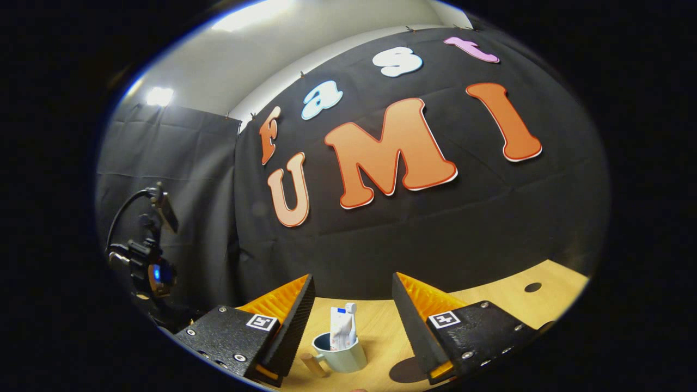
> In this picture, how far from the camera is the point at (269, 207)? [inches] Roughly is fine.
Close to 32 inches.
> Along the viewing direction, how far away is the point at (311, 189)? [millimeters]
Maybe 632 millimeters.
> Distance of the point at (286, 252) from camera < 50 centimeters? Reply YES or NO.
NO
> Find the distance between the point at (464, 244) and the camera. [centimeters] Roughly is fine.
That's 36 centimeters.
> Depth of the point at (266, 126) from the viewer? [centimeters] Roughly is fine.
It's roughly 86 centimeters from the lens.
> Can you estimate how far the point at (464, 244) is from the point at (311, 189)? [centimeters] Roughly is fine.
Roughly 53 centimeters.
